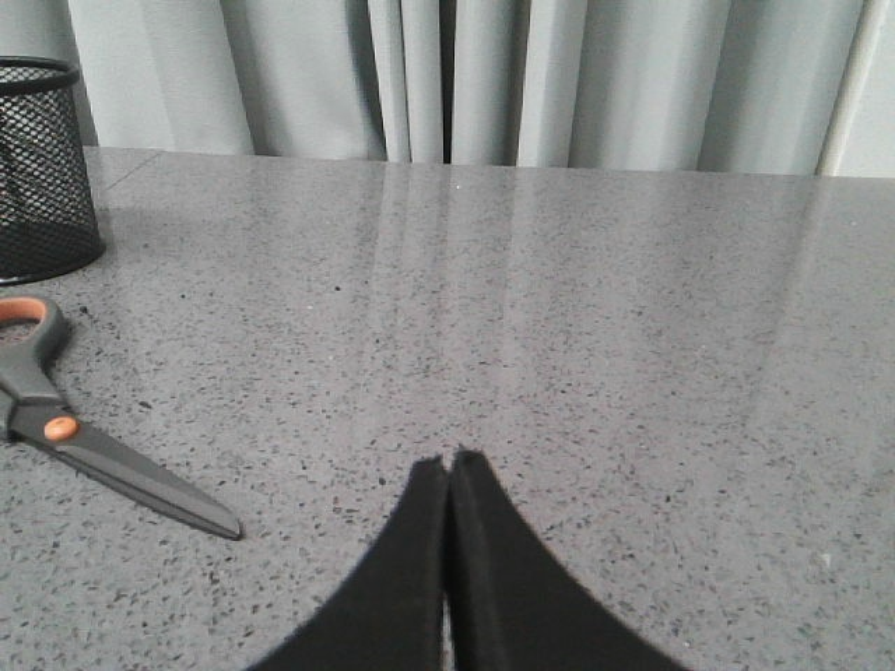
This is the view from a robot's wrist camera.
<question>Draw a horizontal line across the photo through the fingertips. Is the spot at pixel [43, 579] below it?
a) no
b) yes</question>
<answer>b)</answer>
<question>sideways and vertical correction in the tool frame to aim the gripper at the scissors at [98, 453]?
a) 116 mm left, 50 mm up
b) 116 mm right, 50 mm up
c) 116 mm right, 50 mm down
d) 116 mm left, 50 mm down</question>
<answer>d)</answer>
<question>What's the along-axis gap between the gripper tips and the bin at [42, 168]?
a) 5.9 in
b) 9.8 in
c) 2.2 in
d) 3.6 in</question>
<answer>b)</answer>
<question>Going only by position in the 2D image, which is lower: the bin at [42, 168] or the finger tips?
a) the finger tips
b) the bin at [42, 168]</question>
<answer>a)</answer>
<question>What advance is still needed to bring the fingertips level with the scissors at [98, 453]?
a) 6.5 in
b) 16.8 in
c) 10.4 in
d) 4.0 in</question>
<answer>d)</answer>
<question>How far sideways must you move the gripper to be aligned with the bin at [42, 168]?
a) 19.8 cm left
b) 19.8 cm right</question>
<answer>a)</answer>
